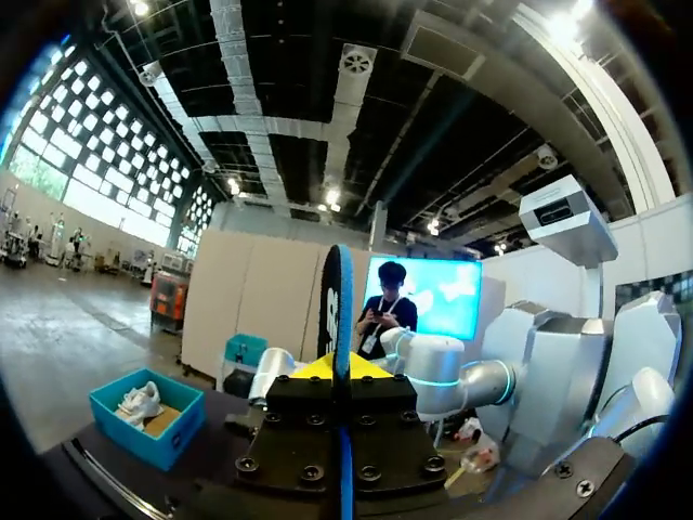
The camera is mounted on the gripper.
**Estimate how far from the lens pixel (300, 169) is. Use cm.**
630.1 cm

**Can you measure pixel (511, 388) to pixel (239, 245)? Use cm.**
262.5 cm

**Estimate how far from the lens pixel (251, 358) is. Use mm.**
1583 mm

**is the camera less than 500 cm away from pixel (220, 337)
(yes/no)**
yes

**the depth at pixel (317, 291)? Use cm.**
226.7 cm

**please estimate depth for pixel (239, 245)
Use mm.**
2403 mm

